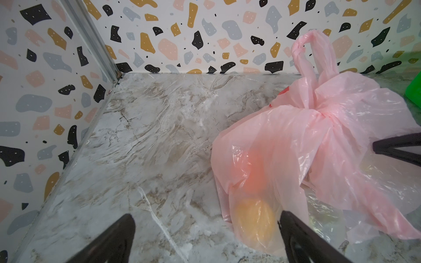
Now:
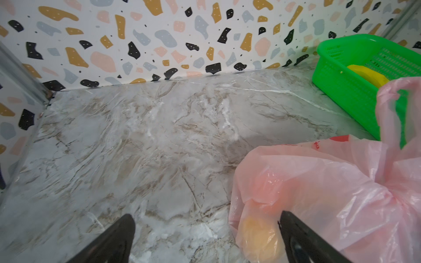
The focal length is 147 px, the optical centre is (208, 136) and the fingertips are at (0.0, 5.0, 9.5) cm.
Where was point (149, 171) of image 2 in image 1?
[197, 161]
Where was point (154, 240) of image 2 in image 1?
[197, 234]
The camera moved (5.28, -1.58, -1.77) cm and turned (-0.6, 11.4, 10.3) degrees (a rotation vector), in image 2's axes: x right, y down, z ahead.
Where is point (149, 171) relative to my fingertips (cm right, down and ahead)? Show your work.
In image 1: (197, 161)
Lens distortion: small
Corrected for the turn = (197, 161) rotated by (0.6, -11.4, -10.3) degrees = (172, 164)
Shift in x = 172 - 149 = 23 px
Pixels from centre = 172 - 208 = -36 px
Depth = (focal length × move right - pixels from centre × move ahead) / shift = (147 × 5.28 - (-36) × (-1.77)) / 23 = (776.16 - 63.72) / 23 = 712.44 / 23 = 31.0 cm
Right of the camera ≈ -12.4 cm
Down from the camera ≈ 6.9 cm
From the fingertips = (right, down, depth) - fingertips = (-12.4, 6.9, 31.0) - (0.0, 5.0, 9.5) = (-12.4, 1.9, 21.5) cm
If I closed now, would that point be between the fingertips? no
